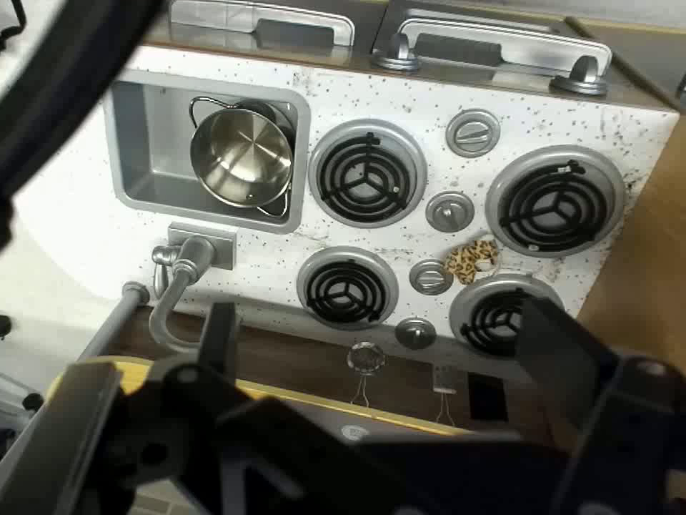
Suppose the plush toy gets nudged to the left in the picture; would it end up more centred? yes
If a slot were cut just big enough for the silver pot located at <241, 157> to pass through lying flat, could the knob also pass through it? yes
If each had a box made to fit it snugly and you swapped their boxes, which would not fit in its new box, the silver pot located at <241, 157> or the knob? the silver pot
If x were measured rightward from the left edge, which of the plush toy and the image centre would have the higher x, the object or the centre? the object
